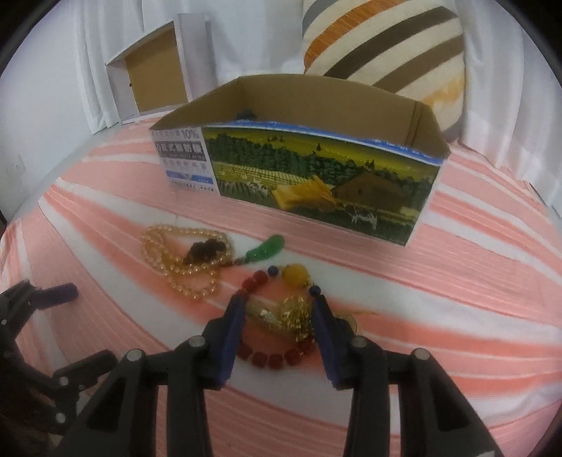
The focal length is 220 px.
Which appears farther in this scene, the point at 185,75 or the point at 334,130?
the point at 185,75

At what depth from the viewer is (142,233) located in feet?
0.624

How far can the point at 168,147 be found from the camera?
18.8 cm

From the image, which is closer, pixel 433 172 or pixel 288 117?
pixel 433 172

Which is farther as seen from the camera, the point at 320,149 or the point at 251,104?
the point at 251,104

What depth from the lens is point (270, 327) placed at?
0.126 m

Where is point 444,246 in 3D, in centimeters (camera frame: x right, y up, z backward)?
(15.9, -0.3, -15.9)

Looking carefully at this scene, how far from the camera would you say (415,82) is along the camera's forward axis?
0.884ft

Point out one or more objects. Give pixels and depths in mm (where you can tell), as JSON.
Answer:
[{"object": "box", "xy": [316, 183], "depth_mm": 154}, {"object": "striped cloth", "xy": [457, 316]}, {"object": "red bead bracelet", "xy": [275, 358]}]

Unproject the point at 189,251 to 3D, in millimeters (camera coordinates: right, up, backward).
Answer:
(-67, -7, -158)

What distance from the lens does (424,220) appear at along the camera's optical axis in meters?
0.182

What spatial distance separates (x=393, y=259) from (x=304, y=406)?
126 millimetres

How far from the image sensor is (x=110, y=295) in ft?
0.472

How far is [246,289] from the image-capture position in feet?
0.471

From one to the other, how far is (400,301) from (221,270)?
0.134 meters

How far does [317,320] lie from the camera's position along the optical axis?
10.2 centimetres

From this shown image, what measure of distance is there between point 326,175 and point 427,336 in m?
0.136

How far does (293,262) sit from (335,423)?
0.115m
